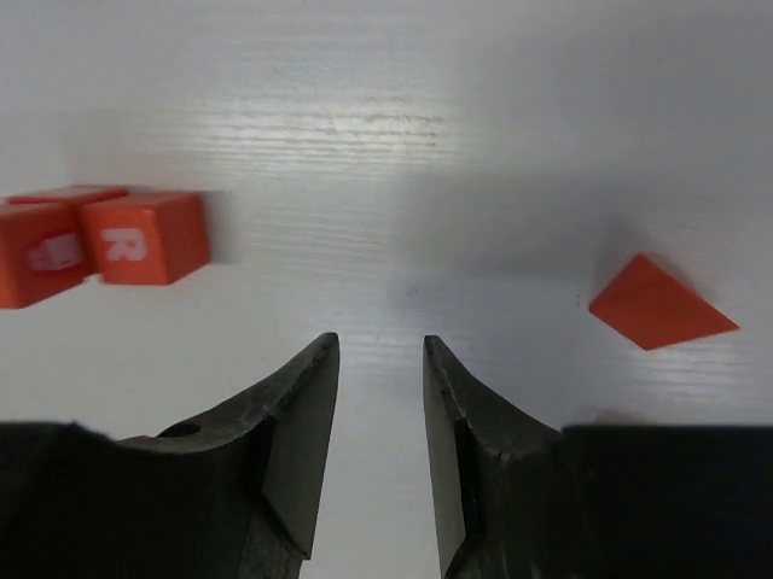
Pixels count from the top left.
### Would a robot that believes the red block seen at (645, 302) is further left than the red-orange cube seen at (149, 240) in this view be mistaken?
yes

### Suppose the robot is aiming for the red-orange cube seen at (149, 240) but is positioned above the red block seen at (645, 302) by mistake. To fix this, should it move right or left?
left

